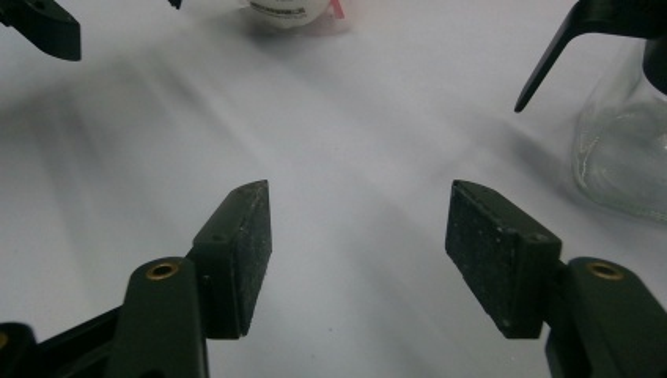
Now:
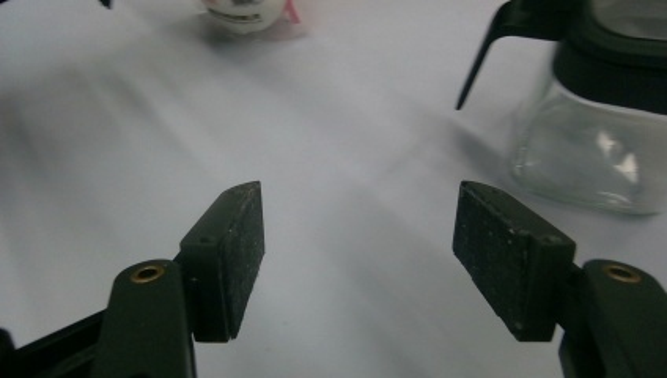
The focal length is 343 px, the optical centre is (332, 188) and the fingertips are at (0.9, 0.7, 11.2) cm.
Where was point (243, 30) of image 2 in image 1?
[285, 25]
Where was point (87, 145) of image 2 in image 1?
[136, 135]
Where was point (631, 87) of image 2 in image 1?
out of view
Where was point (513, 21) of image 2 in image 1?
[597, 16]
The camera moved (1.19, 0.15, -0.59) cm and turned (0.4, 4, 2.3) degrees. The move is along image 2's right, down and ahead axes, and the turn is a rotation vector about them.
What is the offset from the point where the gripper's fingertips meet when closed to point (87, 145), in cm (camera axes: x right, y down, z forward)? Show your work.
Same point in image 1: (136, 135)
Lens distortion: small, but the shift is too small to rely on once the turn is undone
Depth by eye ≈ 24.7 cm
Right of the camera ≈ -17.9 cm
Down from the camera ≈ -3.1 cm
From the fingertips = (right, down, depth) − fingertips = (-17.9, -3.1, 24.7) − (0.9, 0.7, 11.2) = (-18.8, -3.8, 13.5) cm
Would the fingertips close on that exact spot? no
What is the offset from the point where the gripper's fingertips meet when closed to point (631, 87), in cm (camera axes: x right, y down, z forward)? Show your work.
Same point in image 1: out of view, so can't triangulate
Depth by eye ≈ 10.8 cm
Right of the camera = (x − centre x) × depth / focal length = (631 − 332) × 10.8 / 343 = 9.4 cm
Down from the camera = (y − centre y) × depth / focal length = (87 − 188) × 10.8 / 343 = -3.2 cm
From the fingertips = (right, down, depth) − fingertips = (9.4, -3.2, 10.8) − (0.9, 0.7, 11.2) = (8.5, -3.9, -0.4) cm
Would the fingertips close on that exact spot? no
